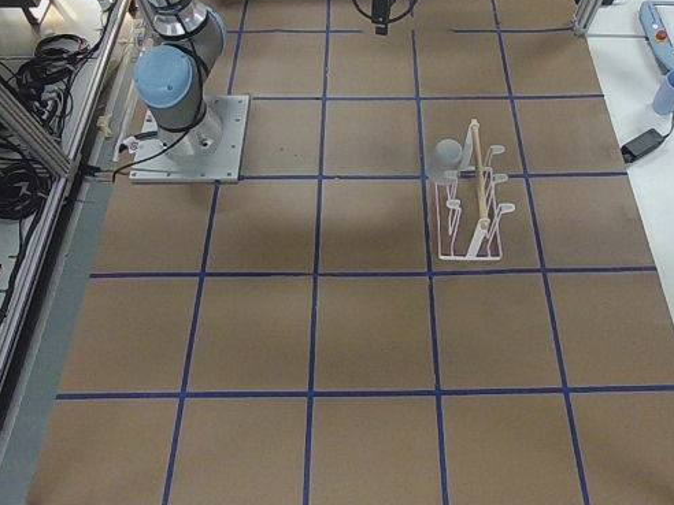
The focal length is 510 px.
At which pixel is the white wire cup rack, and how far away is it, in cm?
(467, 214), 112.7 cm
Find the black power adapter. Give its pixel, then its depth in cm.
(637, 147), 127.7 cm
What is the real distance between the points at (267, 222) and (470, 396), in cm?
55.1
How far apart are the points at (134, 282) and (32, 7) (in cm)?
197.4
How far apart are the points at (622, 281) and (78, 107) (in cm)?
213.4
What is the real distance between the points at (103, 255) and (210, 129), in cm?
35.7
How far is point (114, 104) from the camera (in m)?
2.315
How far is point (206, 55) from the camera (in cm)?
110.1
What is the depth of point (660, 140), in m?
1.305
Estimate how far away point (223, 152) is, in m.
1.200
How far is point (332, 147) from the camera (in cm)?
122.3
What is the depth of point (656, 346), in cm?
97.9
